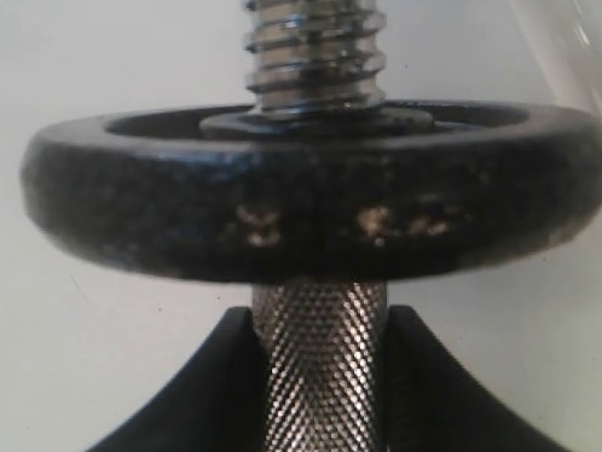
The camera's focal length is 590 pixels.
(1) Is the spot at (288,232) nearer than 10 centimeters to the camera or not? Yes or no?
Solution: Yes
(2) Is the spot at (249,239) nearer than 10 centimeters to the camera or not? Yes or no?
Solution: Yes
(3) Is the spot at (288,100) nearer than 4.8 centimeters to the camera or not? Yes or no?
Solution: No
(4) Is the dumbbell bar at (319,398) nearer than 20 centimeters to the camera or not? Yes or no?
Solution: Yes
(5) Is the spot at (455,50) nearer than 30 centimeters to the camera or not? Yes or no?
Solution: Yes
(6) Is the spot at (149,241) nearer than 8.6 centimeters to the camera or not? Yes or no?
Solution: Yes
